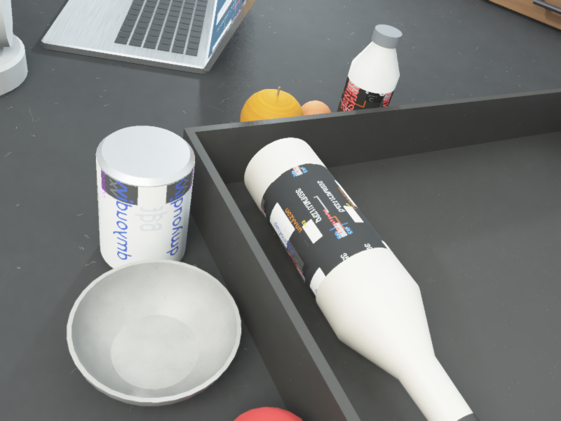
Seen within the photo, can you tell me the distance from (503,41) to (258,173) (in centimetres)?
76.4

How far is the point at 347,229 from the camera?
1.433ft

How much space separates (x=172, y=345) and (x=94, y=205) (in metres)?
0.174

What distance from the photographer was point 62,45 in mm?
695

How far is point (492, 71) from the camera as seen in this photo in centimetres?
92.5

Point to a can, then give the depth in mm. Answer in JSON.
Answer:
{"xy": [144, 194], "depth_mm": 393}

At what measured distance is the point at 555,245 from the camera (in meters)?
0.598

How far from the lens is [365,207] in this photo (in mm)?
583

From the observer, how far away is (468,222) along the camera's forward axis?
1.962 feet

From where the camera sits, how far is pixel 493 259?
56.1 centimetres

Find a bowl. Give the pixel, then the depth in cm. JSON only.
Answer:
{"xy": [153, 332], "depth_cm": 41.9}

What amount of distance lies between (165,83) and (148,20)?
153 mm

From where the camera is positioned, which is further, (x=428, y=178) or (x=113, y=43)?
(x=113, y=43)

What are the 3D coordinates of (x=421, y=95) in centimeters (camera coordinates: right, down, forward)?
(21.3, -17.4, 81.0)

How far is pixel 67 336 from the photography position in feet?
1.192

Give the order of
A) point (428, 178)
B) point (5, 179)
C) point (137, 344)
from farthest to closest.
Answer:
point (428, 178) > point (5, 179) > point (137, 344)

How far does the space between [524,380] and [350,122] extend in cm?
30.3

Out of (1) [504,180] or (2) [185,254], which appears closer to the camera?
(2) [185,254]

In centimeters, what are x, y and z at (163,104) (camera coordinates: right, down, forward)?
(-14.4, -12.9, 65.8)
